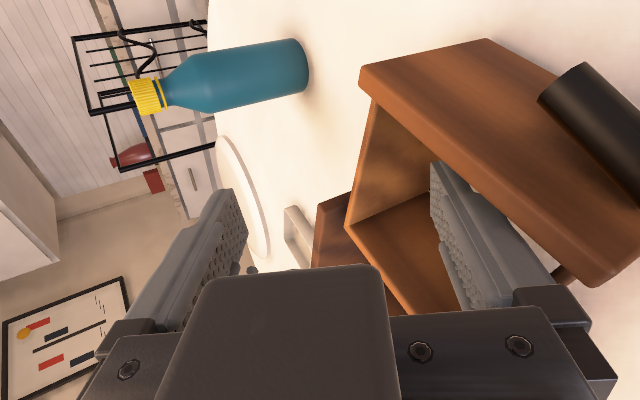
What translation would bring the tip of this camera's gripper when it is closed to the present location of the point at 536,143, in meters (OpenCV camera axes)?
(0.064, -0.018, -0.051)

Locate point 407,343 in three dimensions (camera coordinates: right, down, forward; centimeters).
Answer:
(1.7, 2.8, 6.5)

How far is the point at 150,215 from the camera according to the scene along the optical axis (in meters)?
3.007

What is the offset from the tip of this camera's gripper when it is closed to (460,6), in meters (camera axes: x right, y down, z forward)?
(0.067, -0.100, 0.014)

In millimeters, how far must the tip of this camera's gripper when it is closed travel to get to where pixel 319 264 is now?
105

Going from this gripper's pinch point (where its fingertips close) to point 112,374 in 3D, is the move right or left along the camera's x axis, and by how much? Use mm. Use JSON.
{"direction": "left", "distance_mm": 50}

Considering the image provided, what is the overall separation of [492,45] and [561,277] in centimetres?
11.3

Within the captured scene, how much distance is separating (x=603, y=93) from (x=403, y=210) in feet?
0.432

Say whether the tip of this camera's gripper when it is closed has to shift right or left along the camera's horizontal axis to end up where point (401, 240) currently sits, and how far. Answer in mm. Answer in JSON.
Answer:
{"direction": "right", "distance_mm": 43}

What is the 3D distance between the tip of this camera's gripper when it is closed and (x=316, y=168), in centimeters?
24.7

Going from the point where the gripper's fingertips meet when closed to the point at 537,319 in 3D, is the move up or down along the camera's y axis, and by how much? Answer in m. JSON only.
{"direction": "down", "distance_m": 0.023}

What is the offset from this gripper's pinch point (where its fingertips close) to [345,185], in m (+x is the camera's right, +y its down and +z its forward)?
(0.021, -0.015, 0.193)

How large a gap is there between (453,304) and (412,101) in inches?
4.45

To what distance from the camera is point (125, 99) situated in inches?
97.21

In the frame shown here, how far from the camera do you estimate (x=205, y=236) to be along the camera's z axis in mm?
126

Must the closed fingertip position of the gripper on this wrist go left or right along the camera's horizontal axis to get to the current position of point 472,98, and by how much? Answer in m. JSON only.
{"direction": "right", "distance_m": 0.050}

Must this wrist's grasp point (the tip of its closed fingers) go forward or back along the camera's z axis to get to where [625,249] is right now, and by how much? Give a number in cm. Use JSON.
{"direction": "back", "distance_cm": 7.7}

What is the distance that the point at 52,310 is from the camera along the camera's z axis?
2366 mm

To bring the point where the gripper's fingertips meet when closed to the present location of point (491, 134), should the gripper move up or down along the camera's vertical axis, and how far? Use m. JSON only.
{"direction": "up", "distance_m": 0.021}

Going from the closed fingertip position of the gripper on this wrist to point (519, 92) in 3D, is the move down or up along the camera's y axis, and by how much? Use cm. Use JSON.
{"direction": "up", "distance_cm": 4.2}
